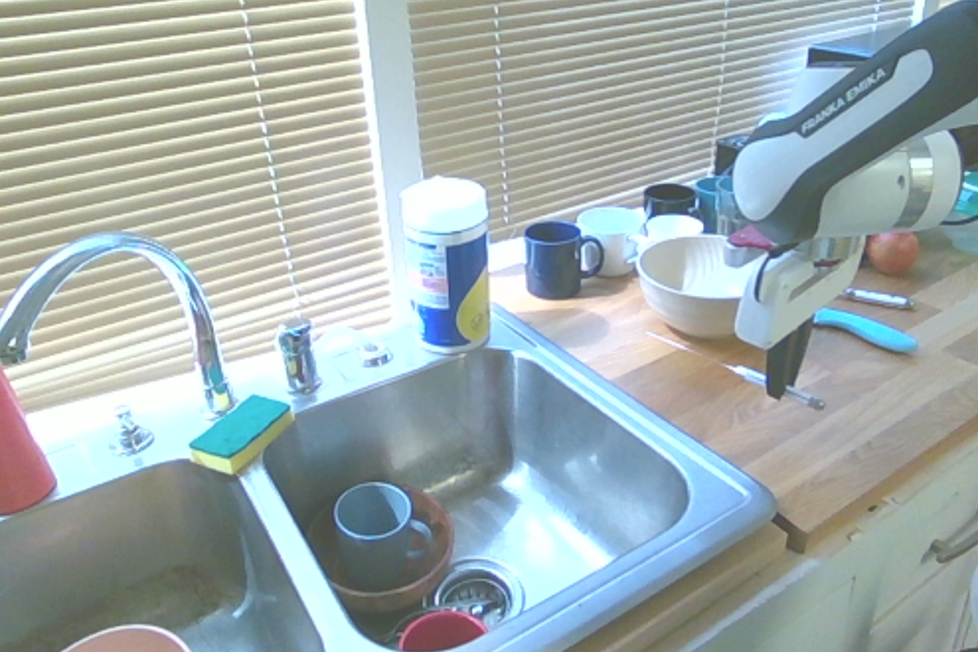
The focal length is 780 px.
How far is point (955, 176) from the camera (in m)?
0.61
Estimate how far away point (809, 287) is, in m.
0.76
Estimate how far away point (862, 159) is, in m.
0.53
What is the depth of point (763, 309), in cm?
70.8
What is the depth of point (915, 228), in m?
0.63
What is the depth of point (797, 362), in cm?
81.3
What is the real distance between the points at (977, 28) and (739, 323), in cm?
34.6
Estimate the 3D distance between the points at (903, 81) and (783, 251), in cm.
25.9
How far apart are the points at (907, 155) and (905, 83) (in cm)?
13.4
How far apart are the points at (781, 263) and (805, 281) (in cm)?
4.6
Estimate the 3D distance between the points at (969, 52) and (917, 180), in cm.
17.2
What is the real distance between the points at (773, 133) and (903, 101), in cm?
11.8
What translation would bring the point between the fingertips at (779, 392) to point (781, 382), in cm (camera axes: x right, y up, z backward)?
-0.7, 1.5, 2.2
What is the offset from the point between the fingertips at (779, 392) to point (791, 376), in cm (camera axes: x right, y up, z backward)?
0.4, 2.0, 2.1
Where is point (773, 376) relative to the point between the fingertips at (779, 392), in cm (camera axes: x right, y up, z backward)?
-1.3, 2.0, 1.8
